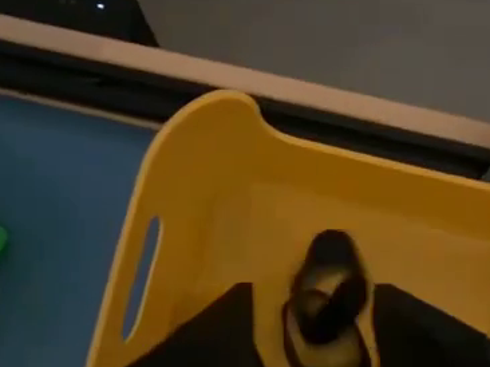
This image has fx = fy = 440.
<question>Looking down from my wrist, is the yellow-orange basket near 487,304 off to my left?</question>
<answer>no</answer>
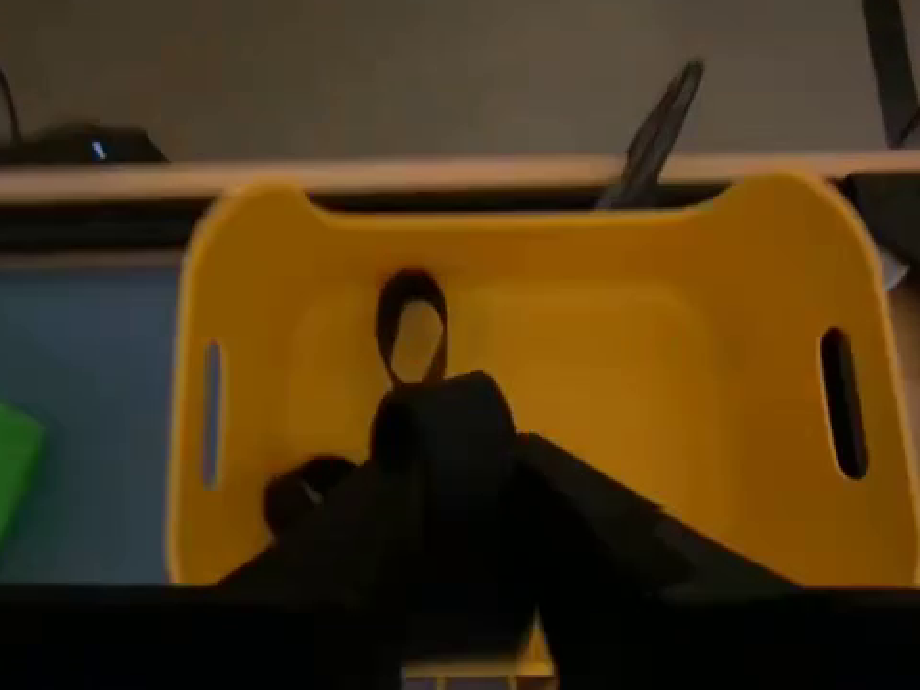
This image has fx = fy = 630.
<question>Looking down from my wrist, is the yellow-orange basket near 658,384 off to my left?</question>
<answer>no</answer>
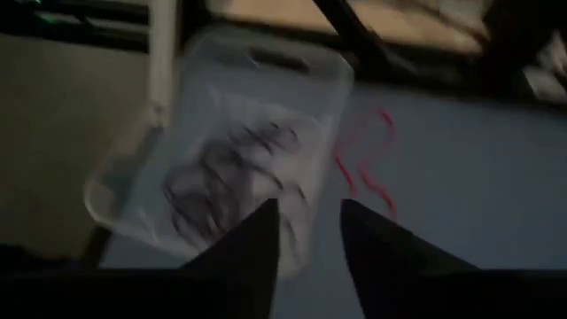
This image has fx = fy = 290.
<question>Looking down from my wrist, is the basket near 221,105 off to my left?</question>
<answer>yes</answer>
